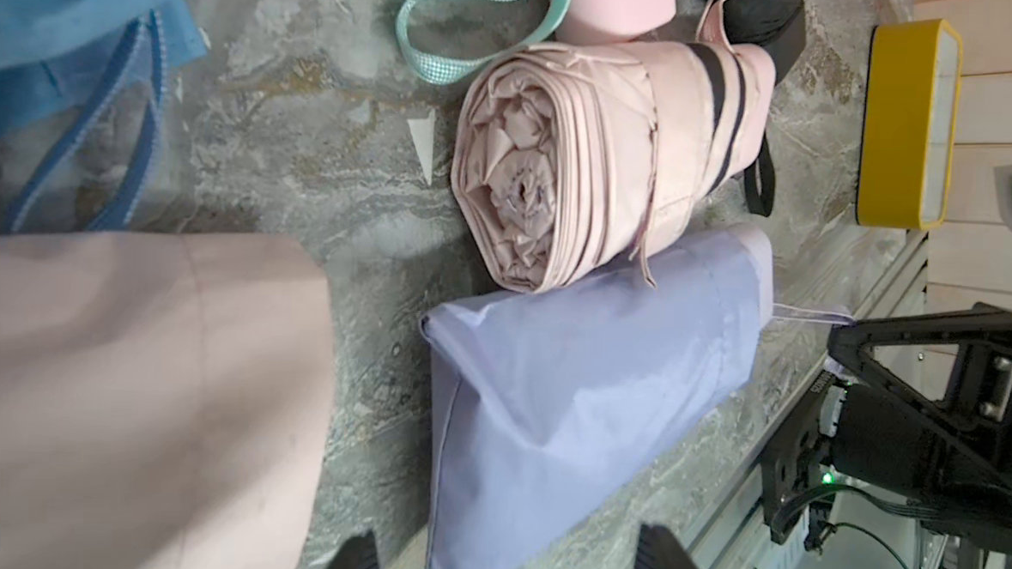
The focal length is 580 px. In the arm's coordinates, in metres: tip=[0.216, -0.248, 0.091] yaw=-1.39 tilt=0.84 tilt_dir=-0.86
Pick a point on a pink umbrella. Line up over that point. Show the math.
Pink umbrella: at (605, 134)
Going straight down, the gripper lands at: (304, 415)
Error right in the picture ≈ 0.061 m
Error up in the picture ≈ 0.068 m
Picture right, in the arm's axes = (cos(yaw), sin(yaw)) = (cos(-1.39), sin(-1.39)) = (0.180, -0.984)
Picture up, in the arm's axes = (-sin(yaw), cos(yaw)) = (0.984, 0.180)
Move = error right × picture right + error up × picture up = 0.061 × (0.180, -0.984) + 0.068 × (0.984, 0.180) = (0.078, -0.048) m
New position = tip + move = (0.216, -0.248) + (0.078, -0.048) = (0.294, -0.296) m
Length of the move = √(0.078² + (-0.048)²) = 0.092 m
Lined up before the move (within 0.02 m)? 0.092 ≥ 0.02, so no
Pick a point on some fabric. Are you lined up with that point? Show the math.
Fabric: at (577, 377)
Going straight down, the gripper lands at: (304, 415)
Error right in the picture ≈ 0.065 m
Error up in the picture ≈ 0.003 m
Picture right, in the arm's axes = (cos(yaw), sin(yaw)) = (cos(-1.39), sin(-1.39)) = (0.180, -0.984)
Picture up, in the arm's axes = (-sin(yaw), cos(yaw)) = (0.984, 0.180)
Move = error right × picture right + error up × picture up = 0.065 × (0.180, -0.984) + 0.003 × (0.984, 0.180) = (0.015, -0.063) m
New position = tip + move = (0.216, -0.248) + (0.015, -0.063) = (0.231, -0.311) m
Length of the move = √(0.015² + (-0.063)²) = 0.065 m
Lined up (within 0.02 m)? 0.065 ≥ 0.02, so no
